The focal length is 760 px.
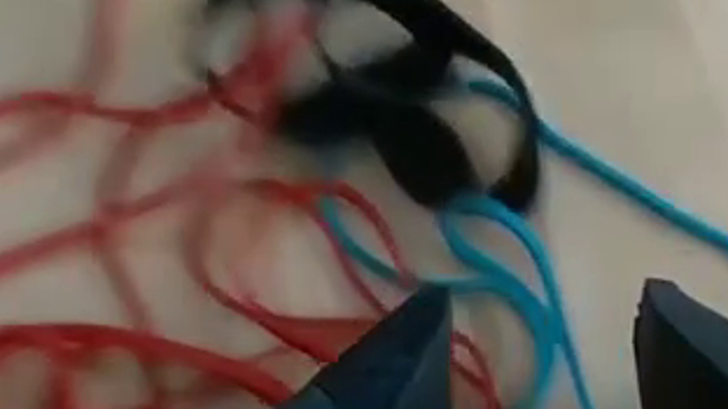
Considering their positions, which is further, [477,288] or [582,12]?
[582,12]

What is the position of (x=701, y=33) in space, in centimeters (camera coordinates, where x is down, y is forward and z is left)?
(-3.8, 15.9, -7.5)

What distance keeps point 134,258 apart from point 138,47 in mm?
46

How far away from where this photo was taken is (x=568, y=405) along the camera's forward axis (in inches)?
5.27

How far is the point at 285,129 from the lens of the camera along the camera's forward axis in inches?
6.15

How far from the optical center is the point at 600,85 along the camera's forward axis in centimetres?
15.7

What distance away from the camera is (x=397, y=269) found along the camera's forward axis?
5.72 inches

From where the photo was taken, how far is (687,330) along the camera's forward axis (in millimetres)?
82

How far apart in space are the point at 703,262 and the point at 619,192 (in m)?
0.02

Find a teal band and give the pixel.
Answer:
[528,293]

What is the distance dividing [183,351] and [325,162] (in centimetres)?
4.4

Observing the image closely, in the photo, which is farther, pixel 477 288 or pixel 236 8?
pixel 236 8

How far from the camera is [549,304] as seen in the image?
5.51 inches

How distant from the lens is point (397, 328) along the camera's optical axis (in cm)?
8.7

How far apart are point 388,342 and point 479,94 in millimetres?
86

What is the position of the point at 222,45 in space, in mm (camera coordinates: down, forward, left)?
(-34, 166, 29)

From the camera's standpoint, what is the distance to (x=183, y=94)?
16.3 cm
